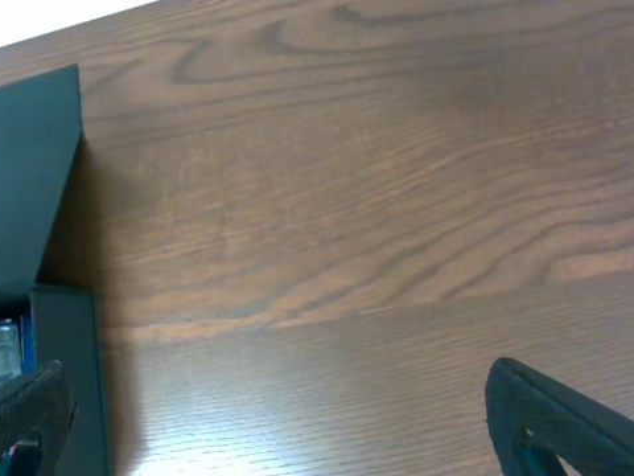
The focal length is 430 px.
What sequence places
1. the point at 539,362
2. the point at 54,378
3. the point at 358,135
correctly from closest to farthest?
the point at 54,378 → the point at 539,362 → the point at 358,135

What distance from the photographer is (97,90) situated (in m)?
0.419

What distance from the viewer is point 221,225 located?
38.2 centimetres

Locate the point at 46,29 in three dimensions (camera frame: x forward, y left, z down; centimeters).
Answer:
(43.8, 29.6, -22.9)

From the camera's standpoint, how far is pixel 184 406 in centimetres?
35.7

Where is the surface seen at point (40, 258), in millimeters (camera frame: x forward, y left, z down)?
(317, 219, 16)

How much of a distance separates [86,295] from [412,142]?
0.322 meters

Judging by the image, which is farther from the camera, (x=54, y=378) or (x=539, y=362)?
(x=539, y=362)

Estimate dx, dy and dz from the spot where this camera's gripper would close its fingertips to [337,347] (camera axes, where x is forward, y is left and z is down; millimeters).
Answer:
(261, -26, 55)

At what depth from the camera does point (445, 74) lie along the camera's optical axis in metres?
0.388

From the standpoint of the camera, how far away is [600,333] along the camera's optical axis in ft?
1.123

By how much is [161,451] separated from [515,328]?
1.003 feet

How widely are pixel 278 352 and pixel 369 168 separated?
176 mm

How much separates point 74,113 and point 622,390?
53.5 centimetres

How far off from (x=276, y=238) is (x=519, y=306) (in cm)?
20.1

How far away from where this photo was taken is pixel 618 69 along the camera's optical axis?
14.80 inches

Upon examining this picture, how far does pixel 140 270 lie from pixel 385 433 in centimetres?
25.1

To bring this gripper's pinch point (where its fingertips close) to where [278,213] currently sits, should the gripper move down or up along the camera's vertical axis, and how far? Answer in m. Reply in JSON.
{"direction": "up", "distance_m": 0.056}

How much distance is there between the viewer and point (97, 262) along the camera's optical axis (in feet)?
1.268

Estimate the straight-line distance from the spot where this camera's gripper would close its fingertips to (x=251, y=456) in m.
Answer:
0.293

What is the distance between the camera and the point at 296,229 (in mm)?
376

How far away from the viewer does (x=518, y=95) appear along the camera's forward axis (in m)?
0.380

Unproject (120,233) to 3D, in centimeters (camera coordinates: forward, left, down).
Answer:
(38.9, 18.6, -0.4)

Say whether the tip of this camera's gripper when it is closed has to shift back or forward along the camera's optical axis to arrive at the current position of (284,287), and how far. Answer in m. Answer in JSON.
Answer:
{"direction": "forward", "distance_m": 0.273}

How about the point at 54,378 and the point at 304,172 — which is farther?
the point at 304,172

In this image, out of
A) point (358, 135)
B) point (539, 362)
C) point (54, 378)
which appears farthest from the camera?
point (358, 135)

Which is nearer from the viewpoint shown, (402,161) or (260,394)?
(260,394)
